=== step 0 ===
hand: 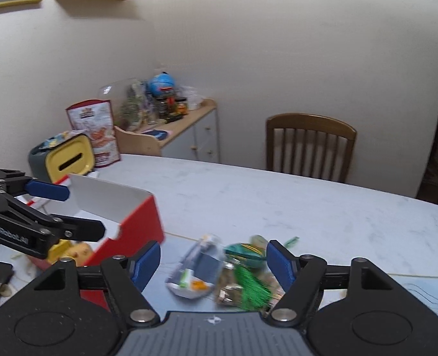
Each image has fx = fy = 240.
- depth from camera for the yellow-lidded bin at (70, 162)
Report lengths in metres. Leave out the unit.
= 0.628
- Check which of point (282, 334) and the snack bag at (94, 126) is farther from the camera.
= snack bag at (94, 126)
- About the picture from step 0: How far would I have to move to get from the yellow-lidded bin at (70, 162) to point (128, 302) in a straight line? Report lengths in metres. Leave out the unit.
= 0.714
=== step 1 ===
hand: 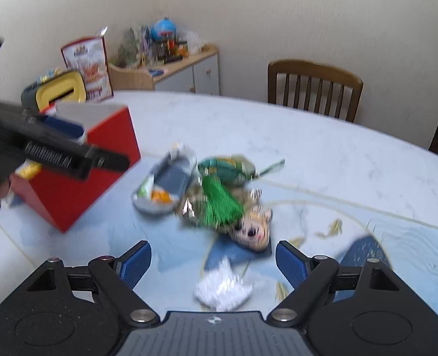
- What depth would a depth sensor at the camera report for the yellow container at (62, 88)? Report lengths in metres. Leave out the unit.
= 0.579
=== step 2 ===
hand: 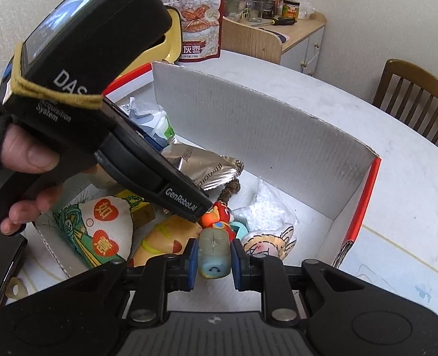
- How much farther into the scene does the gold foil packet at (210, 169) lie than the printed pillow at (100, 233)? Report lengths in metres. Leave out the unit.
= 0.056
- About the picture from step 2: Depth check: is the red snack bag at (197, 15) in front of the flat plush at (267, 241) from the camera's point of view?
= no
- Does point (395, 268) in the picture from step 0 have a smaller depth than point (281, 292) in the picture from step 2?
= no
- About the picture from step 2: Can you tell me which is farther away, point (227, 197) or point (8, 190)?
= point (227, 197)
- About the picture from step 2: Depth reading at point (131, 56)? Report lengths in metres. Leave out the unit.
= 0.097
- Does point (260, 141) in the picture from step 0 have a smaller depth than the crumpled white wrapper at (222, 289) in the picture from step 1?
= no
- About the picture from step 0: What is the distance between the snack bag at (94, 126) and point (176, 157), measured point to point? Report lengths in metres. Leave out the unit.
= 0.353
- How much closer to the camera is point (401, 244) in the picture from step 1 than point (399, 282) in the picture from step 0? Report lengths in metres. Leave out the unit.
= 0.053
